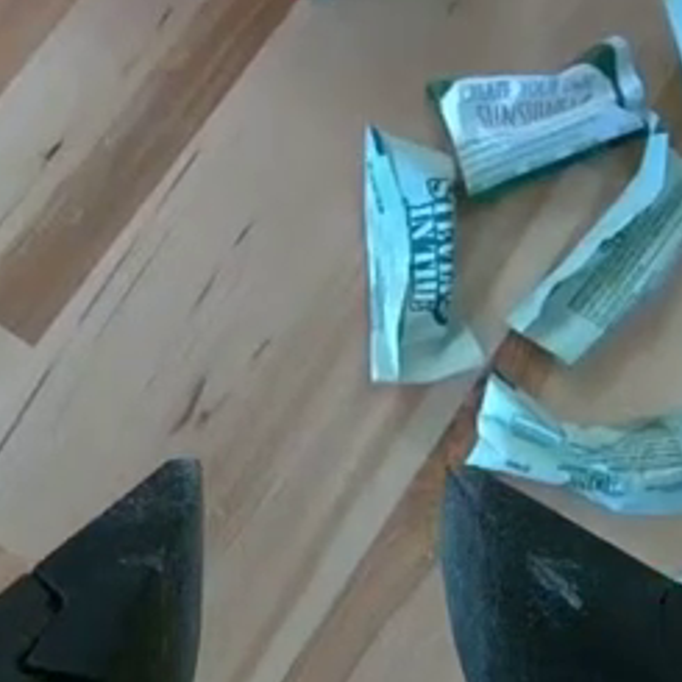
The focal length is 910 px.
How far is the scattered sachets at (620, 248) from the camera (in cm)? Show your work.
True span ~ 2.0 cm
Edge pixels: (591, 228), (661, 277)
Apparent span = sqrt((661 - 591)**2 + (277 - 228)**2) = 85 px
Distance = focal length * true span / apparent span = 910 * 2.0 / 85 = 21.4 cm
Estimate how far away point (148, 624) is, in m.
0.081
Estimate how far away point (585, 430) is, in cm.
20.8
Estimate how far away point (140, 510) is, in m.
0.094
